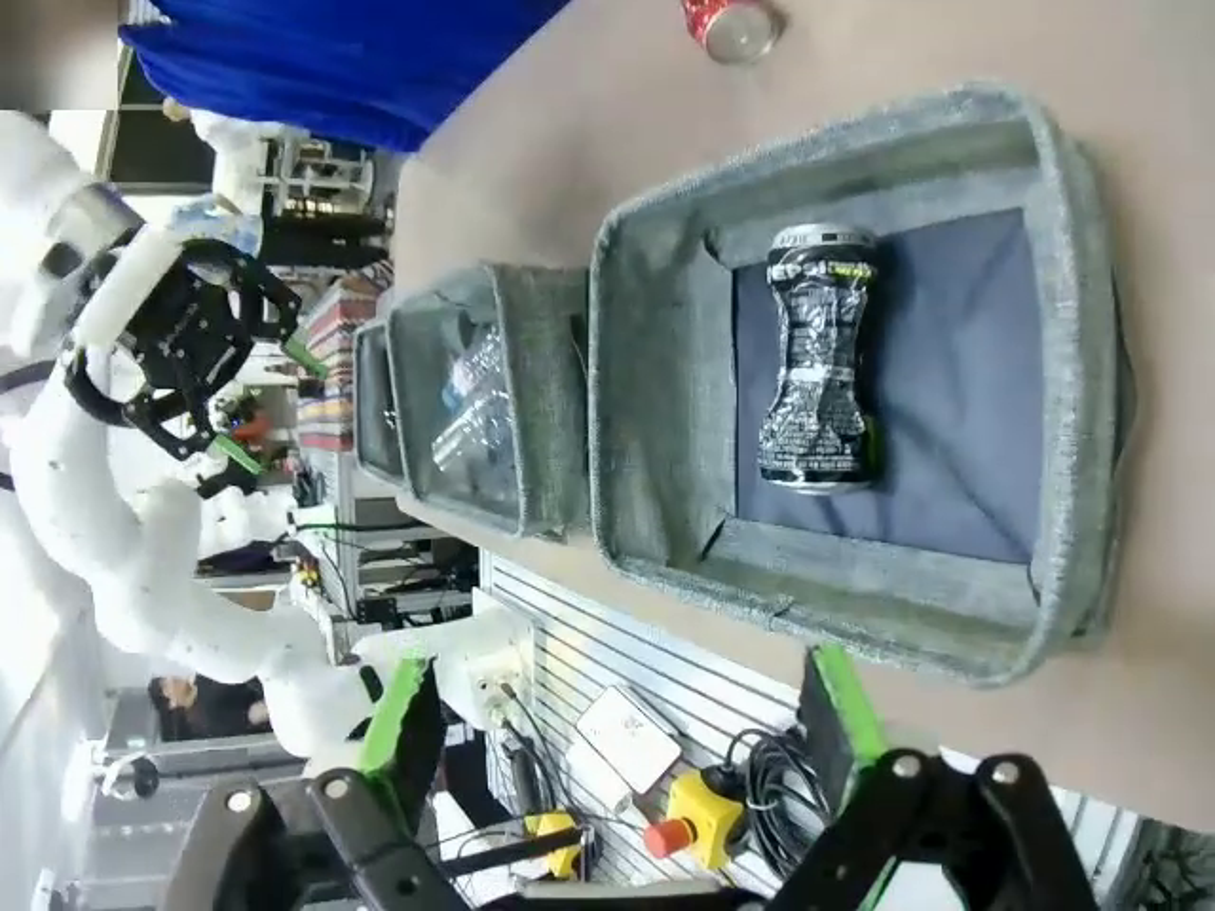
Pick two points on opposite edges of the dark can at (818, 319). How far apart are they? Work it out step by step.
Physical size: about 13.8 cm
Edge pixels: (818, 224), (818, 492)
Apparent size = 492 - 224 = 268 px
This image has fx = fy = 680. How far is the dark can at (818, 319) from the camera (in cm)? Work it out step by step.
Distance from the camera = focal length * physical size / apparent size = 680 * 13.8 / 268 = 35.0 cm
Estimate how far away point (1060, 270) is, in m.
0.180
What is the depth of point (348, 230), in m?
3.658
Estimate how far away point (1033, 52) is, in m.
0.234
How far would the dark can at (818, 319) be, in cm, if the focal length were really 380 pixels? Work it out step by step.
Distance from the camera = focal length * physical size / apparent size = 380 * 13.8 / 268 = 19.6 cm
